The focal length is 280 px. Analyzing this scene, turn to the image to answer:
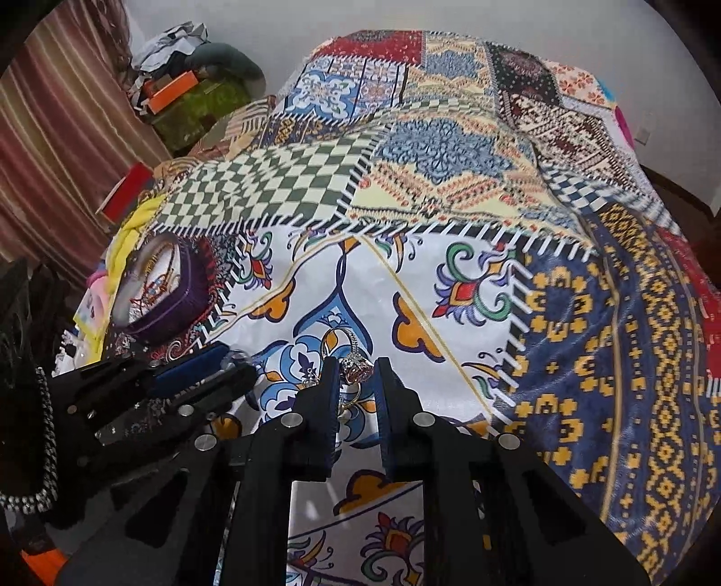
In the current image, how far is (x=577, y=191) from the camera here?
0.185 m

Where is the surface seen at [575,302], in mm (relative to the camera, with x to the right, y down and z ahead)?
(121, 2, 115)

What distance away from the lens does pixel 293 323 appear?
0.167 meters

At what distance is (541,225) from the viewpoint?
0.442 ft

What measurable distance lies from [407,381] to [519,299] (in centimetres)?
7.5

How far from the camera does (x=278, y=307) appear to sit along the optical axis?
17.4cm

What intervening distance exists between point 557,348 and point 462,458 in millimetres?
97

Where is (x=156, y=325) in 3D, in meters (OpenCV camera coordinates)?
(-0.150, 0.021, 0.176)

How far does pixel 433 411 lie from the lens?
5.18 inches

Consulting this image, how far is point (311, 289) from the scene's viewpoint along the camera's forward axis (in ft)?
0.536

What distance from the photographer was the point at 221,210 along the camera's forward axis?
238mm

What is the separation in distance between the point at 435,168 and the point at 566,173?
0.174 meters

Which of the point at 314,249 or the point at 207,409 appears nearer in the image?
the point at 207,409

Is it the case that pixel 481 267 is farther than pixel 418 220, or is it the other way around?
pixel 418 220

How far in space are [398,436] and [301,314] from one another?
0.349ft

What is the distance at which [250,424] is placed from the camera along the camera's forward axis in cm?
14.3

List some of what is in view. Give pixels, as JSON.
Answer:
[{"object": "stone-set ring", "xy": [355, 367]}, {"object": "thin band", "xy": [341, 336]}]
